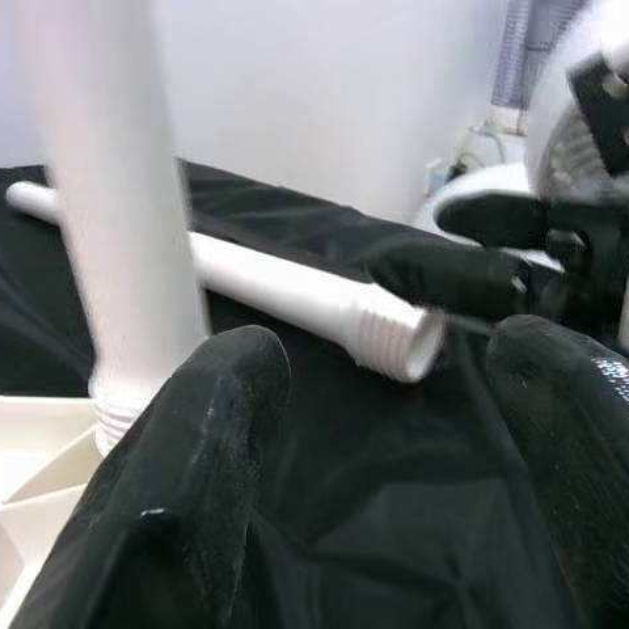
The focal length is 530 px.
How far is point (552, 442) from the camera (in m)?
0.077
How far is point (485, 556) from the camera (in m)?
0.200
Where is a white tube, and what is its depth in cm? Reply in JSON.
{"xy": [91, 59], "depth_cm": 13.2}
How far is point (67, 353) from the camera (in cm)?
27.4
